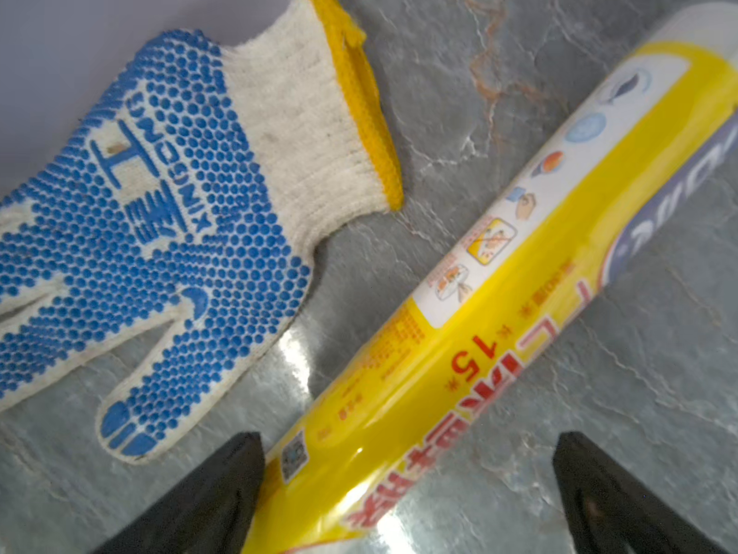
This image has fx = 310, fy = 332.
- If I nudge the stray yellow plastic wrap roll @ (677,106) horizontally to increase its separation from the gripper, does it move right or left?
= right
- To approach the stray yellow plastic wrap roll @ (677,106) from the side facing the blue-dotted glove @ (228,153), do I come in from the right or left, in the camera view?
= left
